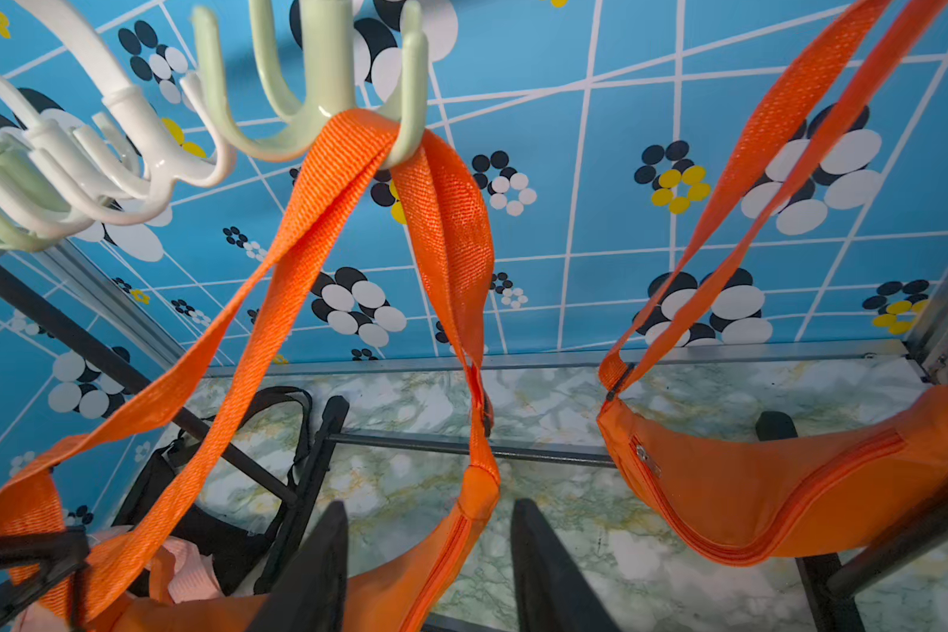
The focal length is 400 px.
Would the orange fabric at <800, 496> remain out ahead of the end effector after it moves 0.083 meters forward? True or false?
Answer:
True
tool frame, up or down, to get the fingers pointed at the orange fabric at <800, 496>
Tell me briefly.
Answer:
The gripper should go down.
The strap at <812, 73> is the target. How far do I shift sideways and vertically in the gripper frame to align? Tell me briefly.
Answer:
The gripper should go 0.125 meters right and 0.090 meters up.
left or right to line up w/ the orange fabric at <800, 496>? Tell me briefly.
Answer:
That's right.
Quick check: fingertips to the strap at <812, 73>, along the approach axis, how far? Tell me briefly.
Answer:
The strap at <812, 73>: 0.083 meters.
